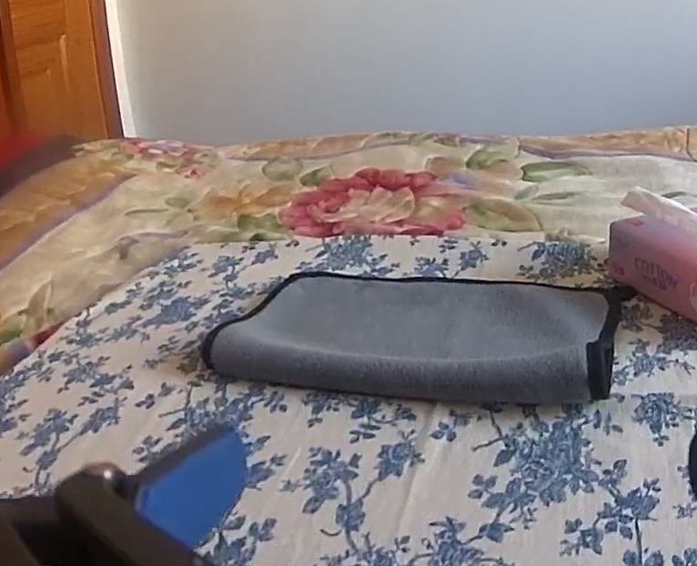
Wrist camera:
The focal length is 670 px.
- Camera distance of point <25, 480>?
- Point <25, 480> sits 41.1 cm from the camera.
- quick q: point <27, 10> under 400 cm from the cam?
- yep
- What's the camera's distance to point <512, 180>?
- From where the picture was taken, point <512, 180> is about 93.4 cm away.
